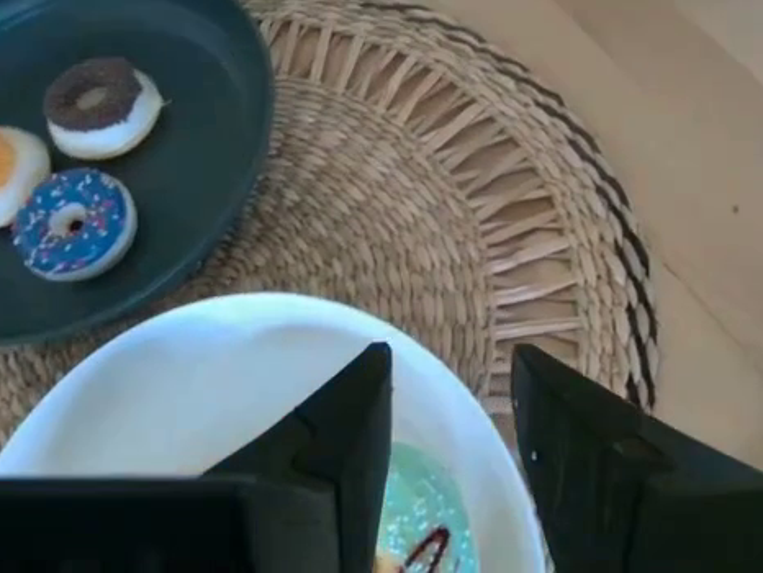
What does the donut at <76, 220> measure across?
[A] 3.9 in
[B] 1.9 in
[B] 1.9 in
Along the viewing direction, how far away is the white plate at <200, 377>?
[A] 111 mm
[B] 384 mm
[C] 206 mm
[C] 206 mm
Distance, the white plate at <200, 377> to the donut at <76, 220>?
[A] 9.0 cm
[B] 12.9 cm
[A] 9.0 cm
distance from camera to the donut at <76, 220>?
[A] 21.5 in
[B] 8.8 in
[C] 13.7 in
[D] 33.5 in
[B] 8.8 in
